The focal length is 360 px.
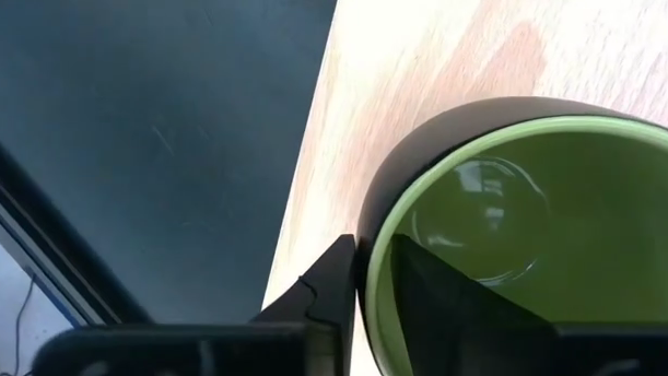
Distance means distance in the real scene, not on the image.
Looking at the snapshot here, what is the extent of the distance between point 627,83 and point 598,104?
0.045 ft

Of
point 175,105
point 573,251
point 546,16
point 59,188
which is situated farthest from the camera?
point 59,188

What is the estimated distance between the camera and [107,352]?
0.118 feet

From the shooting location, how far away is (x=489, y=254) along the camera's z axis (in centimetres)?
15.3

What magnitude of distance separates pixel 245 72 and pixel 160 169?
9.7 cm

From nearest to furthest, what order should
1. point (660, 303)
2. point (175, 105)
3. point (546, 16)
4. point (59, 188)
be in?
point (660, 303)
point (546, 16)
point (175, 105)
point (59, 188)

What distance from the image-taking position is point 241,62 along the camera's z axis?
23.6cm

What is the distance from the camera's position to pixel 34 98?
10.92 inches

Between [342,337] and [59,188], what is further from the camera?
[59,188]

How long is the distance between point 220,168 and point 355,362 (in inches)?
6.09

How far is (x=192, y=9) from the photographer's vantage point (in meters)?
0.24

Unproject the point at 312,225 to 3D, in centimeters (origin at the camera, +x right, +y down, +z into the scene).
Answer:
(-1.2, 2.1, 19.3)

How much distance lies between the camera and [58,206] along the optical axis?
0.948 feet

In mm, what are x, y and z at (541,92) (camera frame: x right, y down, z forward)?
(97, -45, 162)

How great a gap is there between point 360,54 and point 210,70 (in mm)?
117

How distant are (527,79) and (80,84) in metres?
0.30

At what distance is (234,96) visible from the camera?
0.24m

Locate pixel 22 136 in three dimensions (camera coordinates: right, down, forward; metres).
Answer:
(-0.247, -0.041, 0.285)

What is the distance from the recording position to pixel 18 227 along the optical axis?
0.29 metres

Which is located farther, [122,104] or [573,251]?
[122,104]

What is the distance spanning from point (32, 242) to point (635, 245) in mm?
387

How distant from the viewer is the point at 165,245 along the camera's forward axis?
27.2cm

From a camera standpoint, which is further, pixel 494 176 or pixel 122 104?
pixel 122 104
